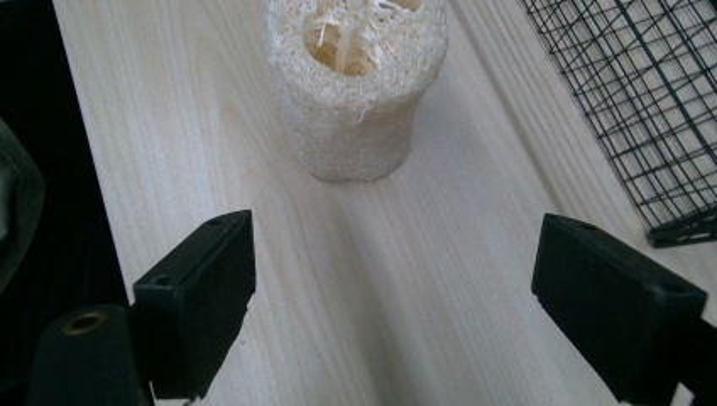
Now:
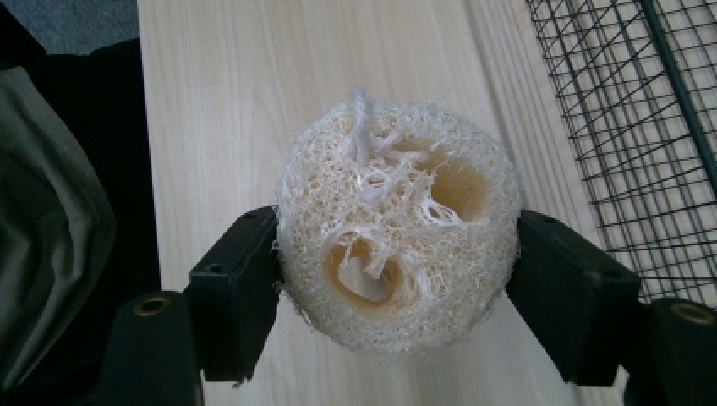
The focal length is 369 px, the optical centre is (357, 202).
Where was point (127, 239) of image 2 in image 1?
[61, 197]
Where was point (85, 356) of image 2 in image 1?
[24, 329]
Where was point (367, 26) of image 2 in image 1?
out of view
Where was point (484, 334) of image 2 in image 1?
[461, 172]
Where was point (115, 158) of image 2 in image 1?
[34, 112]
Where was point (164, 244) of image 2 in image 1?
[97, 139]
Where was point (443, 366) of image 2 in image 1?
[426, 210]
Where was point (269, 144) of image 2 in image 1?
[203, 24]
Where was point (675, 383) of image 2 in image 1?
on the gripper
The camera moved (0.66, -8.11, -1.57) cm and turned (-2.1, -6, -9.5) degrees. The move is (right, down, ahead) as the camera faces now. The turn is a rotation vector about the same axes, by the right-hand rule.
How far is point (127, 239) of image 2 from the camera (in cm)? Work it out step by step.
Same point in image 1: (61, 197)
Lens distortion: small
Corrected for the turn = (61, 197) rotated by (2.1, 6, 9.5) degrees = (124, 142)
Shift in y = 142 - 239 = -97 px
Pixels from centre = 142 - 202 = -60 px
Depth = (focal length * move down - pixels from centre * move ahead) / shift = (369 * (-8.11) - (-60) * (-1.57)) / (-97) = (-2992.59 - 94.2) / (-97) = -3086.79 / (-97) = 31.8 cm
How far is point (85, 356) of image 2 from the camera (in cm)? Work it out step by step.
Same point in image 1: (24, 329)
Lens distortion: small
Corrected for the turn = (24, 329) rotated by (2.1, 6, 9.5) degrees = (77, 256)
Shift in y = 256 - 356 = -100 px
Pixels from centre = 256 - 202 = 54 px
Depth = (focal length * move down - pixels from centre * move ahead) / shift = (369 * (-8.11) - 54 * (-1.57)) / (-100) = (-2992.59 - (-84.78)) / (-100) = -2907.81 / (-100) = 29.1 cm
